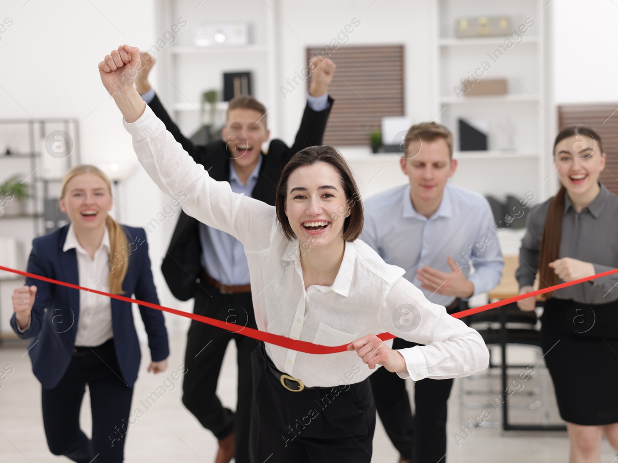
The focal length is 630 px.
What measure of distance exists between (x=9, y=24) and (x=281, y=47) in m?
2.33

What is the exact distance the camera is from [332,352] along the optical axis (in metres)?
1.76

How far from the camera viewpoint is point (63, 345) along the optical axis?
7.61 feet

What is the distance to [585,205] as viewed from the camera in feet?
7.91

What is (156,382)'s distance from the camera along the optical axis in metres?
4.54

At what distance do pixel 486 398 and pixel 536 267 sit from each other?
1765mm

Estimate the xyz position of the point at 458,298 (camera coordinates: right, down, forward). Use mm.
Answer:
(639, 286, 2683)

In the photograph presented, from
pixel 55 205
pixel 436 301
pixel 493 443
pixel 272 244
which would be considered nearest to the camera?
pixel 272 244

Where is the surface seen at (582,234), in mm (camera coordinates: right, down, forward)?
(1051, 12, 2406)

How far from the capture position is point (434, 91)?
5.67 metres

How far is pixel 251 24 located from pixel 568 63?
2.88 metres

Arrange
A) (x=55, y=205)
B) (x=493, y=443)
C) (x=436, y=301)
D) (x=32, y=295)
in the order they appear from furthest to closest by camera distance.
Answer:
(x=55, y=205) → (x=493, y=443) → (x=436, y=301) → (x=32, y=295)

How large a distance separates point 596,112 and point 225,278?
4149 mm

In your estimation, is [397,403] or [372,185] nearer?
[397,403]

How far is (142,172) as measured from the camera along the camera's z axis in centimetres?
558

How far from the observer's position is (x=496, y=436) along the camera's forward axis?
11.5 ft

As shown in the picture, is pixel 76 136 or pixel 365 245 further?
pixel 76 136

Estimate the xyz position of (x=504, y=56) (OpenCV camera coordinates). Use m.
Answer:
(1.78, -1.60, 5.70)

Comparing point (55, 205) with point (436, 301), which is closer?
point (436, 301)

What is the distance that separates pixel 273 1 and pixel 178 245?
379cm

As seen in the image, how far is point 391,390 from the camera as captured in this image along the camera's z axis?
8.92ft

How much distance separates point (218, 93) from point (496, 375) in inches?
138

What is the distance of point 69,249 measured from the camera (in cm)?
240
